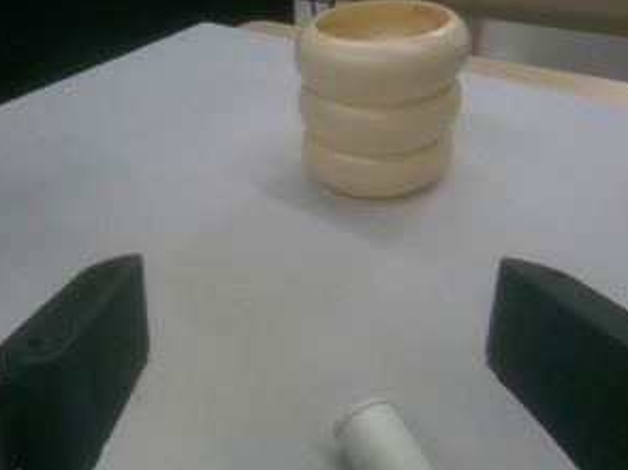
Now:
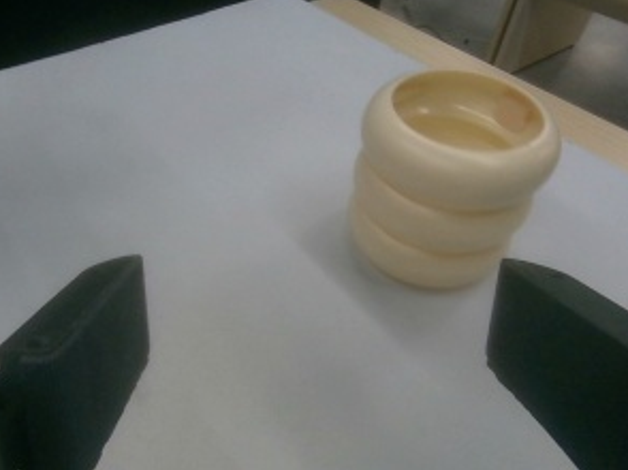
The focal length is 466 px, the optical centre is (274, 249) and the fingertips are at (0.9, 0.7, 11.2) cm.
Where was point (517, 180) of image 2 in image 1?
[439, 61]
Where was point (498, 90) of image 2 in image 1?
[407, 12]
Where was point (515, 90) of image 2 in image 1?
[423, 5]
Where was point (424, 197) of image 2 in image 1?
[364, 99]
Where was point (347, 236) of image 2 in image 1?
[307, 177]
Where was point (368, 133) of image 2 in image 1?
[303, 62]
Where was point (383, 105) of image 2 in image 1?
[310, 32]
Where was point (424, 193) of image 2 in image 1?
[363, 93]
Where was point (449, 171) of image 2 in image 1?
[378, 64]
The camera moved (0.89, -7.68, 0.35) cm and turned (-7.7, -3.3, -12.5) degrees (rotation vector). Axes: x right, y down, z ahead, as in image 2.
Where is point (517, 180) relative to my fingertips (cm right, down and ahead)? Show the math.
In image 1: (439, 61)
Lens distortion: small
With the camera's turn undone = (439, 61) rotated by (7.7, 3.3, 12.5) degrees = (529, 26)
Parallax in y = 26 - 180 = -154 px
Pixels from centre = 26 - 249 = -223 px
Depth = (focal length * move down - pixels from centre * move ahead) / parallax = (466 * (-7.68) - (-223) * 0.35) / (-154) = (-3578.88 - (-78.05)) / (-154) = -3500.83 / (-154) = 22.7 cm
Right of the camera = (x - centre x) * depth / focal length = (517 - 274) * 22.7 / 466 = 11.8 cm
Down from the camera = (y - centre y) * depth / focal length = (180 - 249) * 22.7 / 466 = -3.4 cm
Offset = (right, down, depth) - fingertips = (11.8, -3.4, 22.7) - (0.9, 0.7, 11.2) = (10.9, -4.1, 11.5) cm
Between the fingers? no
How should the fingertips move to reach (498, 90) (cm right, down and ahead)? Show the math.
In image 1: (407, 12)
Lens distortion: small
With the camera's turn undone = (407, 12) rotated by (7.7, 3.3, 12.5) degrees = (509, -37)
Parallax in y = -37 - 90 = -127 px
Pixels from centre = -37 - 249 = -286 px
Depth = (focal length * move down - pixels from centre * move ahead) / parallax = (466 * (-7.68) - (-286) * 0.35) / (-127) = (-3578.88 - (-100.1)) / (-127) = -3478.78 / (-127) = 27.4 cm
Right of the camera = (x - centre x) * depth / focal length = (498 - 274) * 27.4 / 466 = 13.2 cm
Down from the camera = (y - centre y) * depth / focal length = (90 - 249) * 27.4 / 466 = -9.3 cm
Offset = (right, down, depth) - fingertips = (13.2, -9.3, 27.4) - (0.9, 0.7, 11.2) = (12.3, -10.0, 16.2) cm
Between the fingers? no
